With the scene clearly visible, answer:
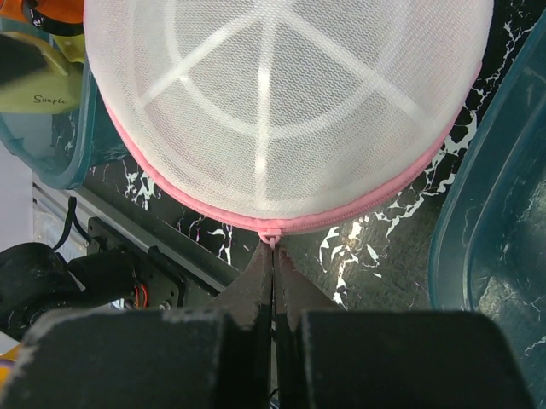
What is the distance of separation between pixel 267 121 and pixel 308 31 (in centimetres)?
3.3

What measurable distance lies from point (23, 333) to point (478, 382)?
0.377 m

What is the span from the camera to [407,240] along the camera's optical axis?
224mm

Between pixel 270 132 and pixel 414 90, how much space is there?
5.3 cm

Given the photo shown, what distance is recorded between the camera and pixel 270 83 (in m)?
0.118

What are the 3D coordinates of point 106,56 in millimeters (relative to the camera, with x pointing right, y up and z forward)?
(-66, 59, 128)

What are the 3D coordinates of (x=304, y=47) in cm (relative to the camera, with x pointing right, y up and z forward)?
(1.0, 5.5, 11.4)

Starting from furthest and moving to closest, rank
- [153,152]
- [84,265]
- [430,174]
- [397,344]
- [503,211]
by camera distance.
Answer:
[84,265] → [430,174] → [503,211] → [153,152] → [397,344]

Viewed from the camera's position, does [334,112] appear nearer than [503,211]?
Yes

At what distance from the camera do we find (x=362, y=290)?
249mm

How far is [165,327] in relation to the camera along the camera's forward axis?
0.107 ft

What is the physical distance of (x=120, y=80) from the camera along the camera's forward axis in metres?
0.130

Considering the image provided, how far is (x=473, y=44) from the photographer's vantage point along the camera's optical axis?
0.369ft

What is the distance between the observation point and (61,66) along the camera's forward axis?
14.58 inches

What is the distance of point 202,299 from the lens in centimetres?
35.6

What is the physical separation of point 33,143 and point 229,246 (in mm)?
323
